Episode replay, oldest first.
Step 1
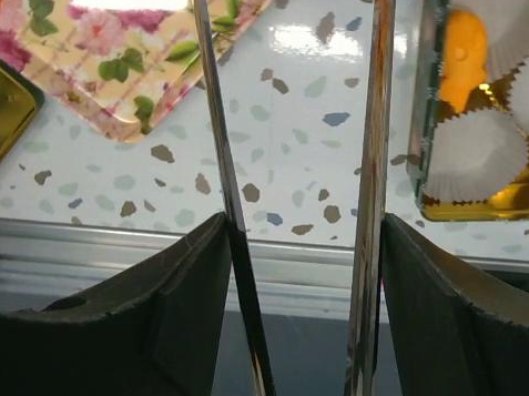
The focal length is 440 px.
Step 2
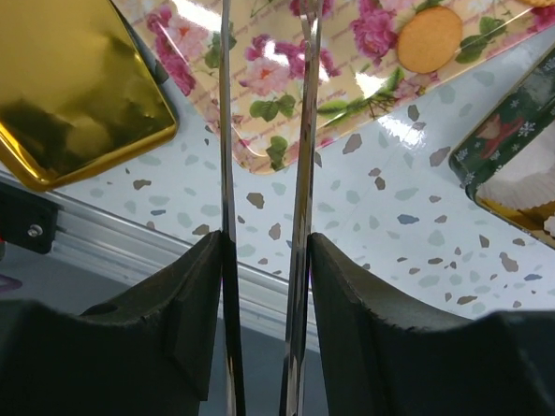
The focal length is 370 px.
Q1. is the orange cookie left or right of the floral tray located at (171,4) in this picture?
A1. Right

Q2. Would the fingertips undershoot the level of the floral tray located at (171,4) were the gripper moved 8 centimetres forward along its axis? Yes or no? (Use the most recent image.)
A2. Yes

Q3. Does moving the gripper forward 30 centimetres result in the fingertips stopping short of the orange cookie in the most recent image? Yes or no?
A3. No

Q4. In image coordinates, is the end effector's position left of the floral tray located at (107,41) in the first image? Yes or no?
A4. No

